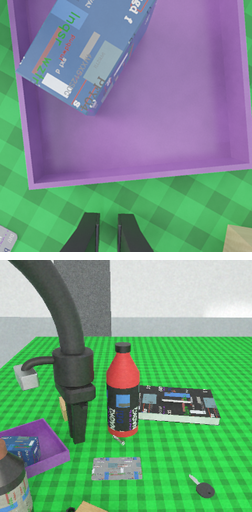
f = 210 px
How much distance separates the camera from the spot at pixel (99, 132)? Answer in mm.
141
In this picture, how far from the camera is the tray at pixel (148, 104)? Answer in mm.
142
please estimate depth for the box at pixel (85, 49)
Answer in mm.
96
From where this photo was taken, how far away is the spot at pixel (104, 247)? Answer in mm.
147
In this picture, how far from the camera is the spot at pixel (157, 93)? Answer in mm.
142
distance camera the spot at pixel (94, 203)
Answer in mm.
145
